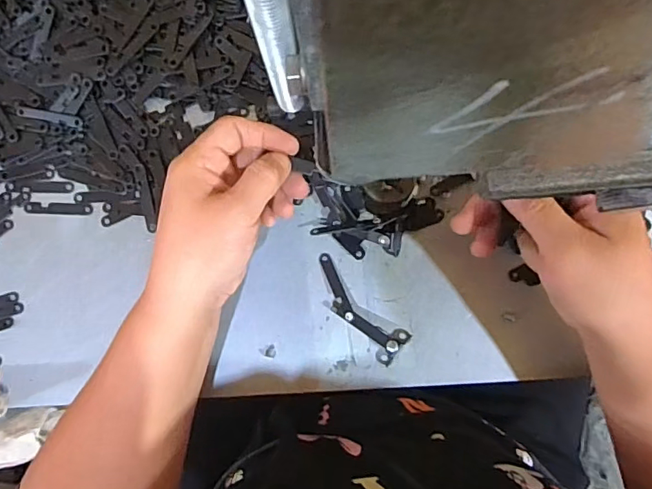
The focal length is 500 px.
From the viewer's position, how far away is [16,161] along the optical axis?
38.0 cm

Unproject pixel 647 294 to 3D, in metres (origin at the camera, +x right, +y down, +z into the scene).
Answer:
(0.165, 0.026, 0.258)

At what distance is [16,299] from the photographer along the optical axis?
379 millimetres

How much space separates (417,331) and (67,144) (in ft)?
0.972

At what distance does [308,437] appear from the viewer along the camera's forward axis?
0.384 metres

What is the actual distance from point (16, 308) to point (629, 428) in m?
0.425

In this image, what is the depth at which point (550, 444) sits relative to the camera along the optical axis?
1.746 ft

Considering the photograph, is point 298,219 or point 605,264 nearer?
point 605,264

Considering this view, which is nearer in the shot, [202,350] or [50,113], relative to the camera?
[202,350]

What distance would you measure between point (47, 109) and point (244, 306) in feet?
0.683

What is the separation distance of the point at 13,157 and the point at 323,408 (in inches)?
13.70

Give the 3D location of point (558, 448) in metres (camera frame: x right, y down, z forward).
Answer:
(0.245, 0.215, 0.531)

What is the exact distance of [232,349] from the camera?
1.221 ft

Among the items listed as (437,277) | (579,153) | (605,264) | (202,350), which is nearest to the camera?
(579,153)

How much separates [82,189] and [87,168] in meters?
0.016

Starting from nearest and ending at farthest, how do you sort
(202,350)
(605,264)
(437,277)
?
(605,264) → (202,350) → (437,277)

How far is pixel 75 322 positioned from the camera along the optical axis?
0.377 meters

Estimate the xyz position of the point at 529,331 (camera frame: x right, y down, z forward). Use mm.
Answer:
(146, 62, 361)

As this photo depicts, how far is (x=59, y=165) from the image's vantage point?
38.0cm

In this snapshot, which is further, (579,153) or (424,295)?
(424,295)

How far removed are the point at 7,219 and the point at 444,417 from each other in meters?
0.416

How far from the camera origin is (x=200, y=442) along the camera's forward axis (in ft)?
1.607

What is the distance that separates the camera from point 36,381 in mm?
376
